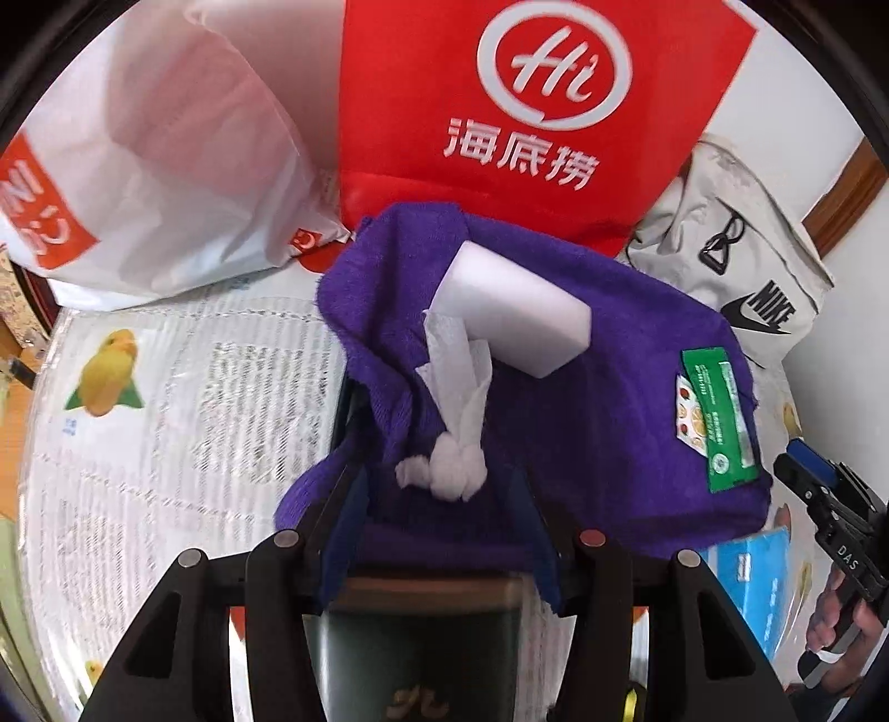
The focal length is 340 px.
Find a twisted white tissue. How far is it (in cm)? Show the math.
Location: (455, 374)
Endpoints: (436, 497), (467, 336)
Span in pixels = √((467 − 436)² + (497 − 336)²) = 164 px
Real span ≈ 8.0 cm
Depth = focal length × real span ÷ span in pixels = 340 × 8.0 ÷ 164 = 16.6 cm
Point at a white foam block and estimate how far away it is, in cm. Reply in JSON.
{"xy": [535, 327], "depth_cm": 16.5}
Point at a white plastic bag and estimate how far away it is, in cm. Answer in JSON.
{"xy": [195, 141], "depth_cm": 9.5}
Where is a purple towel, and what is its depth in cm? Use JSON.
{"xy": [594, 430], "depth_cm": 20.1}
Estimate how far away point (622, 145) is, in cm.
14.8
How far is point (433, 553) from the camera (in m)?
0.122
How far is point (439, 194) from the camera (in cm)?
20.3
